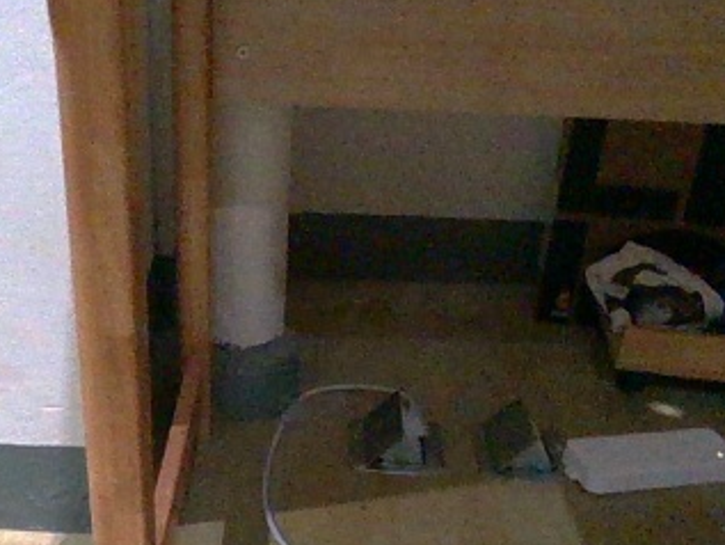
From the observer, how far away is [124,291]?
48.9 centimetres

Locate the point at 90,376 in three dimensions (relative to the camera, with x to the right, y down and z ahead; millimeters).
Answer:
(-157, 59, 513)

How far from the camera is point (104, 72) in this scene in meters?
0.432

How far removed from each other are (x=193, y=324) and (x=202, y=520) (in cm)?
20.4

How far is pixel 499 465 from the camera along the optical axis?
39.38 inches

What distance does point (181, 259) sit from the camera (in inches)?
36.51

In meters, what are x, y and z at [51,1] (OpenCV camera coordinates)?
(-0.141, -0.122, 0.417)

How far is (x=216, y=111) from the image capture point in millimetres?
929

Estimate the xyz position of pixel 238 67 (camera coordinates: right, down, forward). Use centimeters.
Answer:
(-12.5, -20.3, 93.9)

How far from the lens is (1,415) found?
89.6 centimetres

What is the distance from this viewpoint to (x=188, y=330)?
3.099 ft

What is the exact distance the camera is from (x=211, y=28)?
0.884 metres

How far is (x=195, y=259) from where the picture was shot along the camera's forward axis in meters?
0.927

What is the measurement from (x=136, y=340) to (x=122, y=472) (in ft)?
0.295
